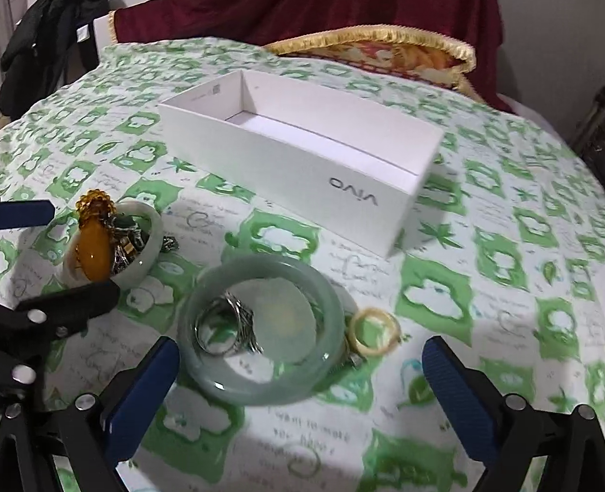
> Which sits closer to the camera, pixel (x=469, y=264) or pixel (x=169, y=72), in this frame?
pixel (x=469, y=264)
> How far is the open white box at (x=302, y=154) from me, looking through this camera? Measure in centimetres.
14.4
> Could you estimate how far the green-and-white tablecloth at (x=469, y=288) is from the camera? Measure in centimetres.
14.7
